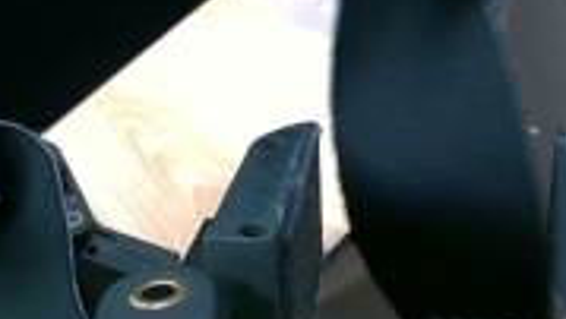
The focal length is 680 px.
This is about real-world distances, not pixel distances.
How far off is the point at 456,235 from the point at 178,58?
435 mm

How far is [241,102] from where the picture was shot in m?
0.428

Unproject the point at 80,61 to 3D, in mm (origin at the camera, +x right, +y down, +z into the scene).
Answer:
(-245, -121, 881)

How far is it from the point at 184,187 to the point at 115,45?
1.773ft

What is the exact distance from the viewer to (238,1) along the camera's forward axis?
21.02 inches

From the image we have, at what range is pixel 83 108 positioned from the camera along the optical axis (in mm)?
534

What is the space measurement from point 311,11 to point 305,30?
2.8cm

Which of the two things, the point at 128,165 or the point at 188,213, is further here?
the point at 128,165

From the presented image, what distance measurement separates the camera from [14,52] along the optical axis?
2.793 ft

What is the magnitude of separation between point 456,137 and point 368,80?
0.018 meters

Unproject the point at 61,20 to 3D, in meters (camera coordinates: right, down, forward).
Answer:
(-0.259, -0.166, 0.853)

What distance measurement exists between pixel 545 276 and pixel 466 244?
0.013 meters

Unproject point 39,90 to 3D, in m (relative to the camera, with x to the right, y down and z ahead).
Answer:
(-0.292, -0.085, 0.879)

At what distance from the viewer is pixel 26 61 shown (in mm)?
860

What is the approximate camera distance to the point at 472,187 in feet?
0.321

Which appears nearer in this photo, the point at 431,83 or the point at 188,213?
the point at 431,83

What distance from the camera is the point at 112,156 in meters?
0.461

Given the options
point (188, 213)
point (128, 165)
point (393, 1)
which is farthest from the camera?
point (128, 165)

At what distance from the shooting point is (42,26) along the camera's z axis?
0.851 m

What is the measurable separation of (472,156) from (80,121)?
461 millimetres

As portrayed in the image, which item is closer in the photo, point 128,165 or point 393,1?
point 393,1

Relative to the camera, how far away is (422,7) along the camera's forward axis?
0.325 feet

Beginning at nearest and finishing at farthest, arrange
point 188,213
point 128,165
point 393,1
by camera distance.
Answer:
point 393,1
point 188,213
point 128,165
